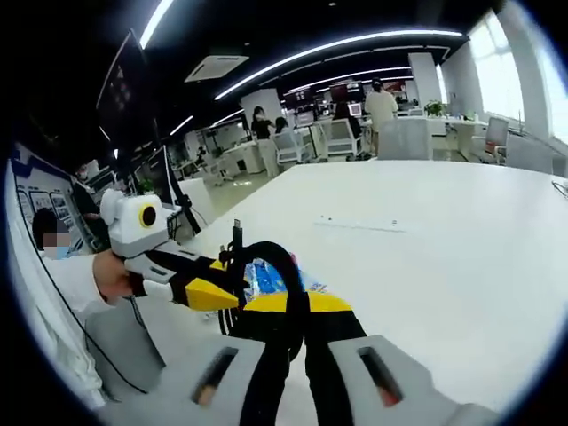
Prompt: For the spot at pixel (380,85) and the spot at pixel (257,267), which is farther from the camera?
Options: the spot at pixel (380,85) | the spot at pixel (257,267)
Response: the spot at pixel (380,85)

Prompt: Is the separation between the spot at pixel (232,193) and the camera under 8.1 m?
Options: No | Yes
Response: Yes

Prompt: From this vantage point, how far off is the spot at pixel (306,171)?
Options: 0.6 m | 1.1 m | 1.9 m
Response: 1.1 m

